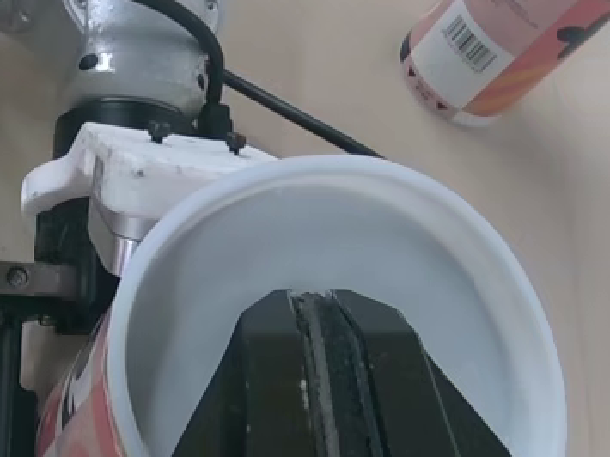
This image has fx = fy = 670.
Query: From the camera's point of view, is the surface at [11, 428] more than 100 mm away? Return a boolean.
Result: True
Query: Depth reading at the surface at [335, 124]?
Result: In camera coordinates, the surface at [335, 124] has a depth of 306 mm.
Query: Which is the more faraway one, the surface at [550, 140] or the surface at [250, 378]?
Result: Of the pair the surface at [550, 140] and the surface at [250, 378], the one farther out is the surface at [550, 140].
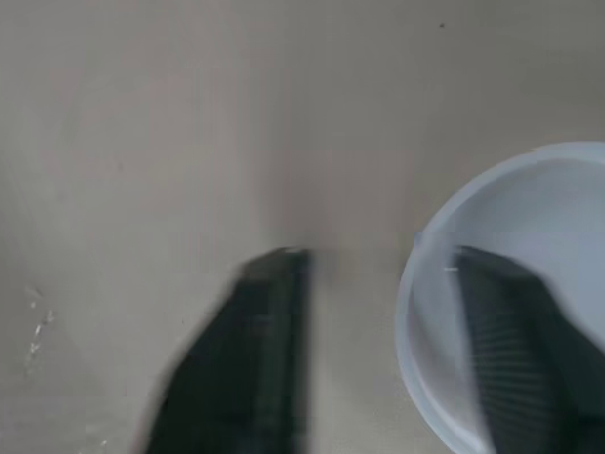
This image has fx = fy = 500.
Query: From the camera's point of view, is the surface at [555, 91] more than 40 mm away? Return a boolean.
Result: True
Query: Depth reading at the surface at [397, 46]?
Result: In camera coordinates, the surface at [397, 46] has a depth of 92 mm.
